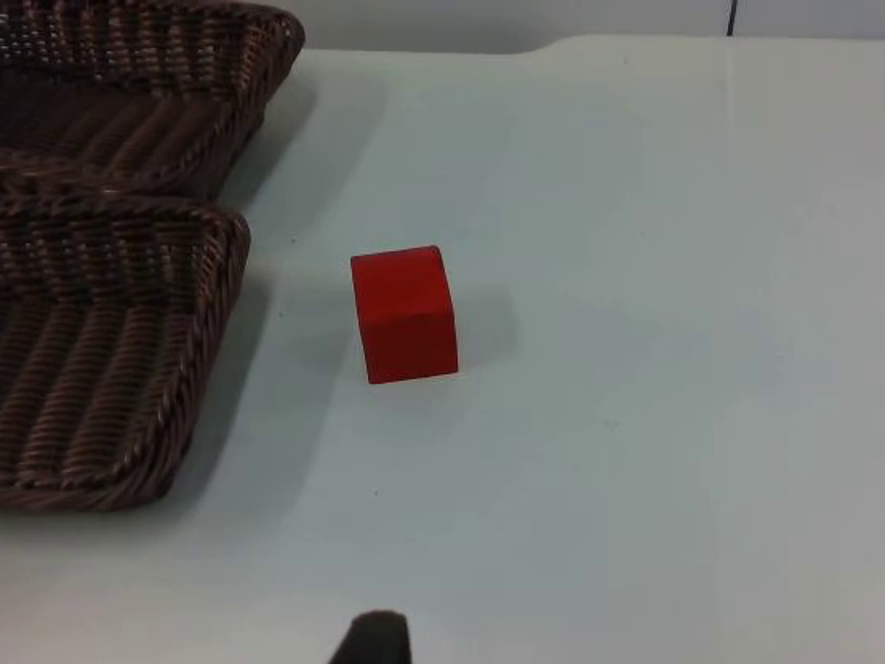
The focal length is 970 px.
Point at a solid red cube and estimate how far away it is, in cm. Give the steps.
Pixel: (402, 296)
Endpoints: (396, 252), (414, 377)
Apparent size = √((414 − 396)² + (377 − 252)²) = 126 px
Physical size ≈ 6.5 cm
Distance from the camera = focal length × physical size ÷ apparent size = 970 × 6.5 ÷ 126 = 50.0 cm
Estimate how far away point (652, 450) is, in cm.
47.7
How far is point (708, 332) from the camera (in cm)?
52.7
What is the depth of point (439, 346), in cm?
49.7
